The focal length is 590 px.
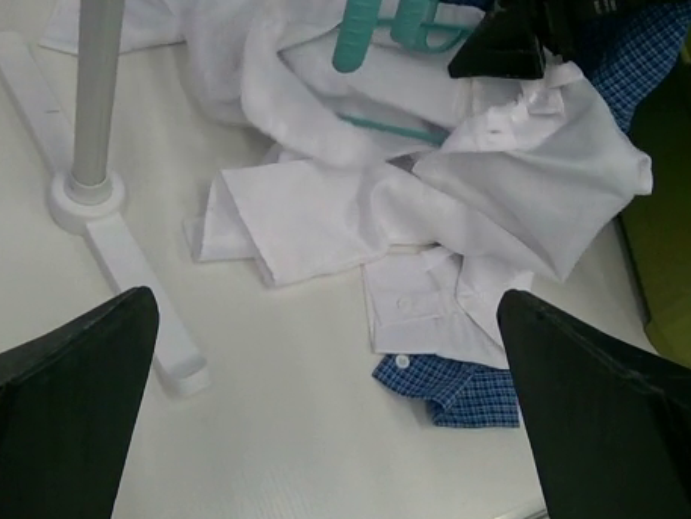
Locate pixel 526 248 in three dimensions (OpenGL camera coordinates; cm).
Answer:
(15.6, 0.9, -50.8)

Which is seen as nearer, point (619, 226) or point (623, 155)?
point (623, 155)

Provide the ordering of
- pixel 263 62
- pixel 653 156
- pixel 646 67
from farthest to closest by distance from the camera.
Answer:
pixel 653 156
pixel 263 62
pixel 646 67

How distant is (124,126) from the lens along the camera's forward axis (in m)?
0.533

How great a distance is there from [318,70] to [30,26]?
0.940 feet

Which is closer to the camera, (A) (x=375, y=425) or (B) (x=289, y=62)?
(A) (x=375, y=425)

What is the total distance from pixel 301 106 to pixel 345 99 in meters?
0.041

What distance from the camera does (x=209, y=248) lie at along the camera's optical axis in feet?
1.638

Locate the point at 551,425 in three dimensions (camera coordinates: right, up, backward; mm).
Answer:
(41, -33, -120)

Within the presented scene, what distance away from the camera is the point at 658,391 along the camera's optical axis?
0.086 metres

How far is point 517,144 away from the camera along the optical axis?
0.452 metres

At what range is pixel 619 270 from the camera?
63.6 cm

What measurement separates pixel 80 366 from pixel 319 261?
0.426 m

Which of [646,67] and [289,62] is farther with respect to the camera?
[289,62]

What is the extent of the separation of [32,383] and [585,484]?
0.303ft

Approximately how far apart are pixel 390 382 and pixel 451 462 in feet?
0.259

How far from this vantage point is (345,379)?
0.487 m

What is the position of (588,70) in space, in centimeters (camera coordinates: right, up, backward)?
(20.7, 16.1, -49.3)

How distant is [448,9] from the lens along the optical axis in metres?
0.495

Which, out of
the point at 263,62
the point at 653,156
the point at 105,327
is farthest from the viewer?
the point at 653,156

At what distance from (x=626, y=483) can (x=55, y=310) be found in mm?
436

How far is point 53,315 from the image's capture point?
43.9 centimetres

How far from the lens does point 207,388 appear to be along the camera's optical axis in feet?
1.475
